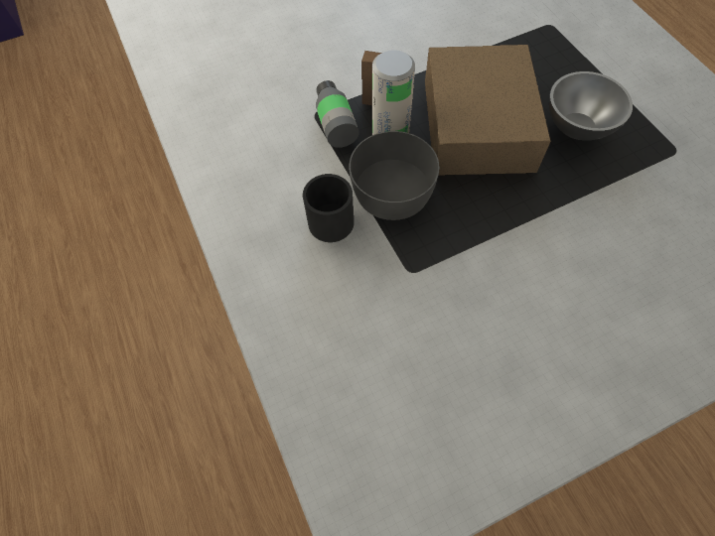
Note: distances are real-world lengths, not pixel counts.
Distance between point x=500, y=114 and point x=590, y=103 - 17.2 cm
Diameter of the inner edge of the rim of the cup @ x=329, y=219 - 5.3 cm
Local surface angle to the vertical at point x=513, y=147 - 1 degree
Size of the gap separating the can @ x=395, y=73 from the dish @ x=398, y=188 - 0.8 cm
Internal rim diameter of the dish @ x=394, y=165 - 11.3 cm
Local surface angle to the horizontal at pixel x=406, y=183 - 0 degrees
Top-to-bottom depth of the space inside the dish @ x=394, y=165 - 4.9 cm
